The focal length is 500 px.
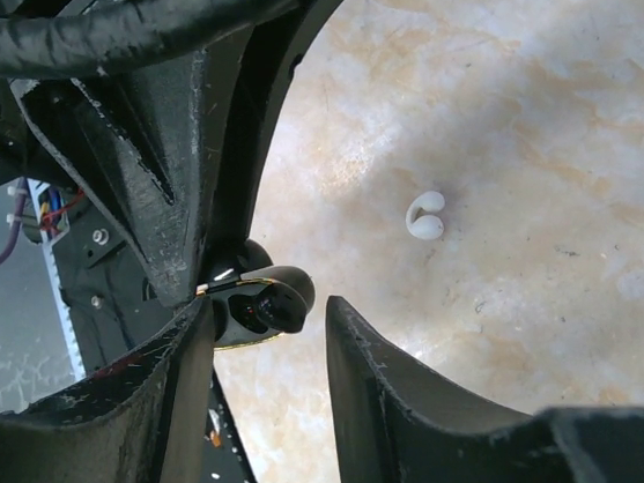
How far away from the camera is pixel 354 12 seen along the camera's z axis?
1.109 ft

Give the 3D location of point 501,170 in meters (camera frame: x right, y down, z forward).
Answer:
(0.098, -0.039, 0.283)

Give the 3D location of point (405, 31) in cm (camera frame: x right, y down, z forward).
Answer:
(5.2, -13.3, 32.0)

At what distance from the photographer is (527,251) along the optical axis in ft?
0.89

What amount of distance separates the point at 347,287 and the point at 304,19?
0.19m

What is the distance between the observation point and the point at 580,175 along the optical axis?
26.6 centimetres

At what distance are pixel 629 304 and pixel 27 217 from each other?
482 mm

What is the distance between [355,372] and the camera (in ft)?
0.30

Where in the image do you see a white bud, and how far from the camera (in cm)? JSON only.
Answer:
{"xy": [426, 217], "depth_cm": 28.5}

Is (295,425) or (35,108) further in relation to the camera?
(295,425)

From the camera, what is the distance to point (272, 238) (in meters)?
0.34

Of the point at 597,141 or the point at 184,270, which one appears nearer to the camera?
the point at 184,270

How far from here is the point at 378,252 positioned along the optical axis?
1.010 feet

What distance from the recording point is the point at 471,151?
292mm

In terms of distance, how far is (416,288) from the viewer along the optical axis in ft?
0.97

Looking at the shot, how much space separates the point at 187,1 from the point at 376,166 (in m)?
0.25

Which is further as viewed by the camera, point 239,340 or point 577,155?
point 577,155

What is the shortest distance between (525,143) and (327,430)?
0.20m
